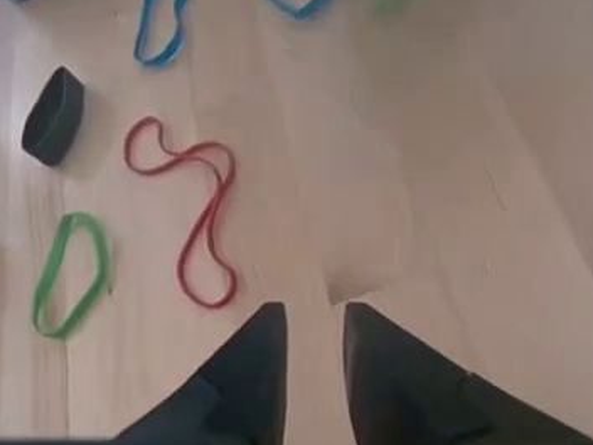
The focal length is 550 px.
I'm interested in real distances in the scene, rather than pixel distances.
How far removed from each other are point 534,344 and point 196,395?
0.524 ft

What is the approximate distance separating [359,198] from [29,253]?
7.78 inches

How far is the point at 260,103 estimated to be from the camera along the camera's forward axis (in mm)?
285

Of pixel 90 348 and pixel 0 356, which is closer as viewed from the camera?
pixel 90 348

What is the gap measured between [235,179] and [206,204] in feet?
0.063

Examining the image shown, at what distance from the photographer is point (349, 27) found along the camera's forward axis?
0.281 metres

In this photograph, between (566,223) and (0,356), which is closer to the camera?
(566,223)

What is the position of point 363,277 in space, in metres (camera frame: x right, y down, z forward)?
(0.027, 0.023, 0.227)

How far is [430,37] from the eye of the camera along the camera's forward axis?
26.0 cm

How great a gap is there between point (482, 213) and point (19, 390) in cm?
24.1

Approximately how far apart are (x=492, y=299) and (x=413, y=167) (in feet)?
0.214

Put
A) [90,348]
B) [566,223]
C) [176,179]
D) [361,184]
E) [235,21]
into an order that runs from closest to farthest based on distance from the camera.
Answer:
[566,223]
[361,184]
[90,348]
[176,179]
[235,21]

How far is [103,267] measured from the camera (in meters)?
0.283

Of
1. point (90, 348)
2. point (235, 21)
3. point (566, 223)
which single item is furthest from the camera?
point (235, 21)

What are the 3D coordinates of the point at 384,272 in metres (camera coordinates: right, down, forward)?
(0.035, 0.020, 0.224)

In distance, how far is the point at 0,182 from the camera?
347 mm

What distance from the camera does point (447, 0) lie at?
26.5 centimetres

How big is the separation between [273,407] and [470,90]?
0.667 ft

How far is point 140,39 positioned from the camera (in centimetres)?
34.3

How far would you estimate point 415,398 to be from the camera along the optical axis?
73 mm

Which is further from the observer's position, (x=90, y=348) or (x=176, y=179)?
(x=176, y=179)

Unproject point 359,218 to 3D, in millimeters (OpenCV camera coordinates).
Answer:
(27, -2, 238)

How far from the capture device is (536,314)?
0.645 feet
